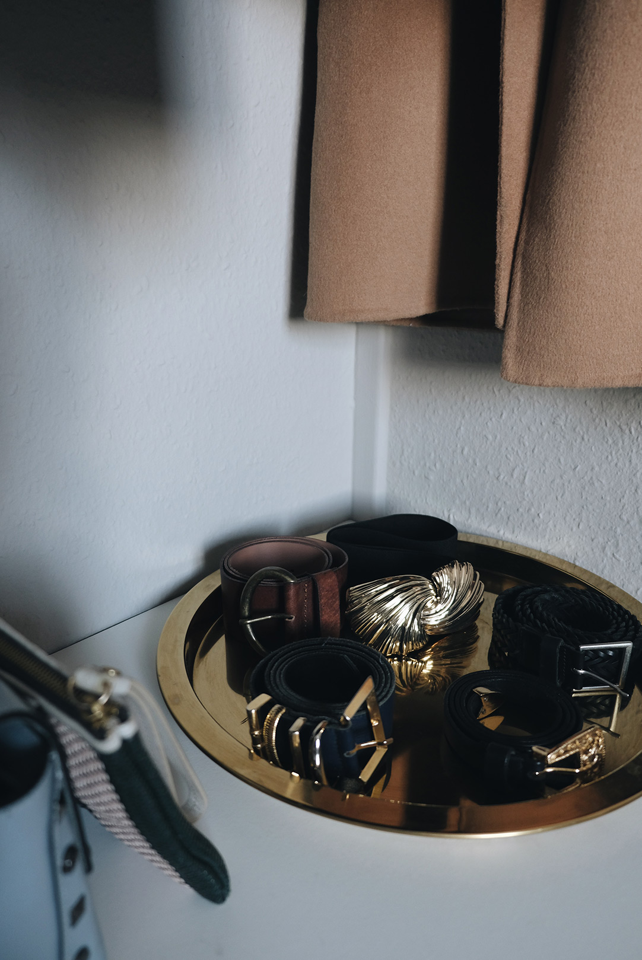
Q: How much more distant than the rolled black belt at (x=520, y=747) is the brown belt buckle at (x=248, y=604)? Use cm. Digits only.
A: 11.0
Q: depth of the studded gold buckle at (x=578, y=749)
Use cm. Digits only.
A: 51.7
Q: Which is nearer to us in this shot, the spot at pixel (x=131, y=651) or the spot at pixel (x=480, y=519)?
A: spot at pixel (x=131, y=651)
